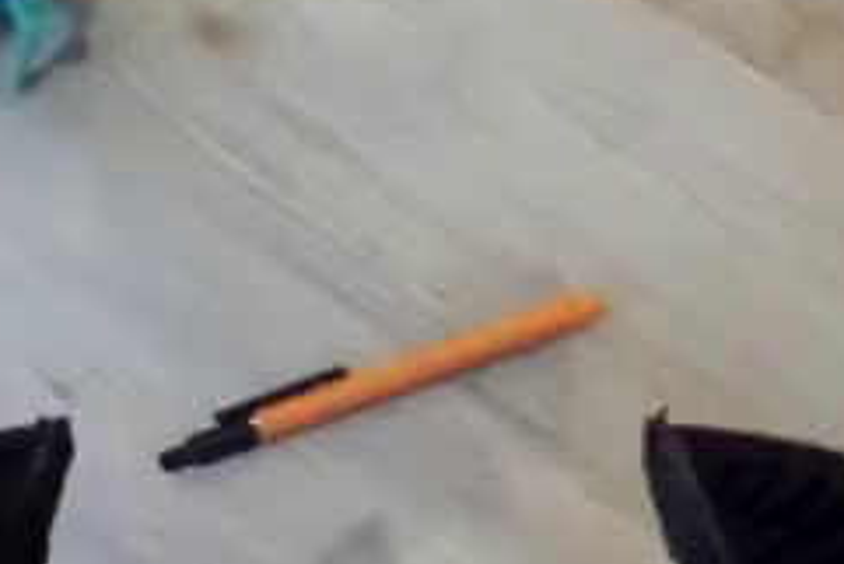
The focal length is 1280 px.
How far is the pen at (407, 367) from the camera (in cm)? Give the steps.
Physical size ~ 14.5 cm
Opposite edges: (158, 458), (599, 298)
Apparent size = sqrt((599 - 158)**2 + (458 - 298)**2) = 469 px
Distance from the camera = focal length * physical size / apparent size = 1280 * 14.5 / 469 = 39.6 cm
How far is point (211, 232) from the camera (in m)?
0.418
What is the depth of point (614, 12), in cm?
41.1
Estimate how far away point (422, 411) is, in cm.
40.0
